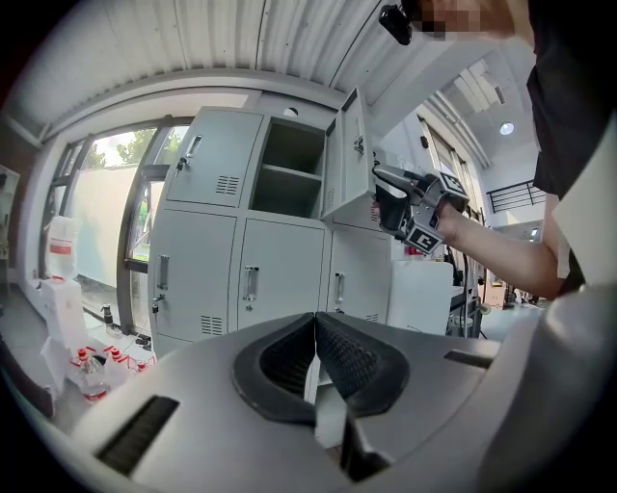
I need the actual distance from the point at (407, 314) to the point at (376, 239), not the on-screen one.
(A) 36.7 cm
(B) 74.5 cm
(A) 36.7 cm
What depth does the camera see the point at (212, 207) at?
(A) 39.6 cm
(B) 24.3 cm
(A) 39.6 cm
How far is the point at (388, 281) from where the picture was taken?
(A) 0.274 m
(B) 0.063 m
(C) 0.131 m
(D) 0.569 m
(D) 0.569 m
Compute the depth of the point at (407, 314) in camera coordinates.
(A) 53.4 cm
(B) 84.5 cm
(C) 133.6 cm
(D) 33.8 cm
(A) 53.4 cm
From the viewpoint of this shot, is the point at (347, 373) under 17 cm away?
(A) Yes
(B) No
(A) Yes
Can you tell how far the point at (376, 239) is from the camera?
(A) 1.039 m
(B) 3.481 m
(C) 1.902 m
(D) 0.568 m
(D) 0.568 m
